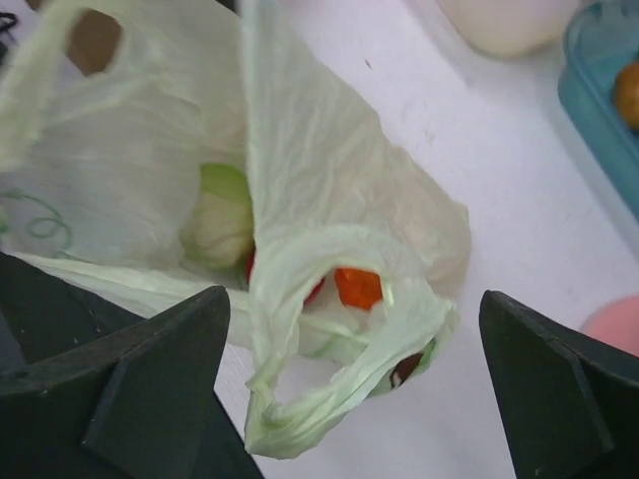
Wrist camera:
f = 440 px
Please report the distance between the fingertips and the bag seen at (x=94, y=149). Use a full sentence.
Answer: Distance from the claw tips to the bag is estimated at 20.2 centimeters.
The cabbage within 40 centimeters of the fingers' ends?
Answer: Yep
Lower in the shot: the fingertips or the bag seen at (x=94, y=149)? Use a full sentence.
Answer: In the shot, the fingertips appear lower than the bag seen at (x=94, y=149).
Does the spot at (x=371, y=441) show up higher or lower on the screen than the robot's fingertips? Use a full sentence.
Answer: In the shot, the spot at (x=371, y=441) appears lower than the robot's fingertips.
